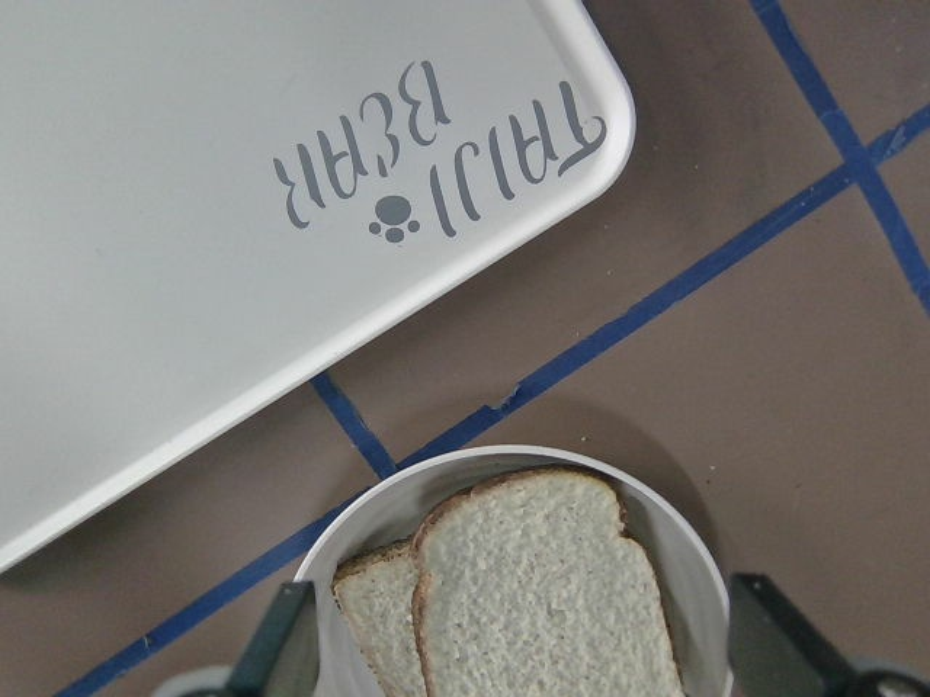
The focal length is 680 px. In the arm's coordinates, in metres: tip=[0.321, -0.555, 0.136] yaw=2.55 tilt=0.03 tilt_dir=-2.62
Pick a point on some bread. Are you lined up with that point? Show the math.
Bread: pixel (538, 603)
Going straight down, the gripper lands at: (494, 461)
Offset right in the picture ≈ 0.016 m
Offset up in the picture ≈ -0.058 m
Picture right, in the arm's axes = (cos(yaw), sin(yaw)) = (cos(2.55), sin(2.55)) = (-0.830, 0.558)
Picture up, in the arm's axes = (-sin(yaw), cos(yaw)) = (-0.558, -0.830)
Move = offset right · picture right + offset up · picture up = 0.016 · (-0.830, 0.558) + (-0.058) · (-0.558, -0.830) = (0.019, 0.057) m
Goal = tip + move = (0.321, -0.555) + (0.019, 0.057) = (0.340, -0.498) m
Length of the move = √(0.019² + 0.057²) = 0.060 m
Lined up (within 0.02 m)? 0.060 ≥ 0.02, so no
